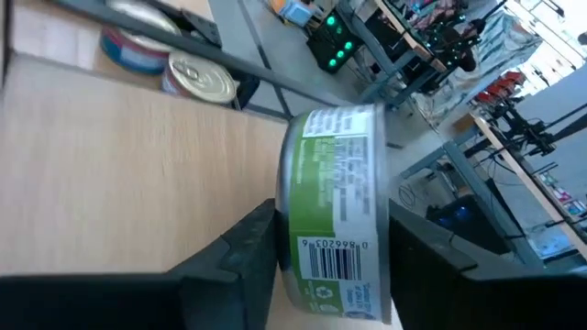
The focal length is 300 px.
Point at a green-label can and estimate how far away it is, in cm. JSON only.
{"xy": [335, 215], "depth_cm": 8.6}
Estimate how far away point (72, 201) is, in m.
0.10
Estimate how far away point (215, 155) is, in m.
0.16
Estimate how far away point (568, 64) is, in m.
3.32
